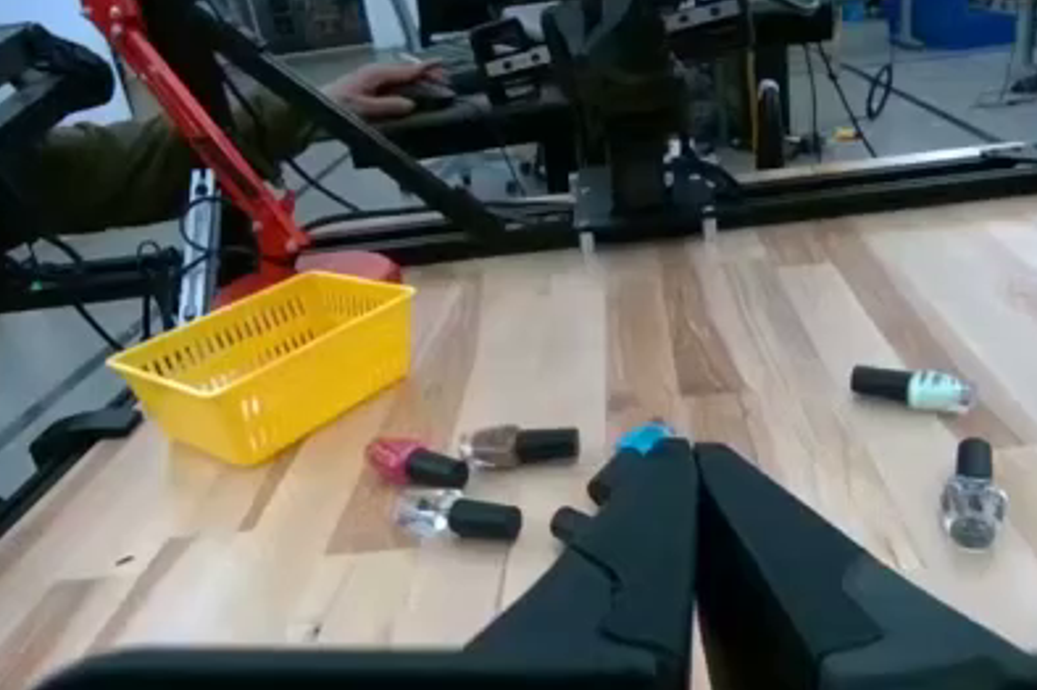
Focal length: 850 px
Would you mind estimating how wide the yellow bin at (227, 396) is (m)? 0.154 metres
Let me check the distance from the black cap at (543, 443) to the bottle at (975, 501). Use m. 0.208 metres
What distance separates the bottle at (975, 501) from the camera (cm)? 36.4 centimetres
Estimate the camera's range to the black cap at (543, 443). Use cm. 44.5 centimetres
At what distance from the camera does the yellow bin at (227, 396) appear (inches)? 17.5 inches
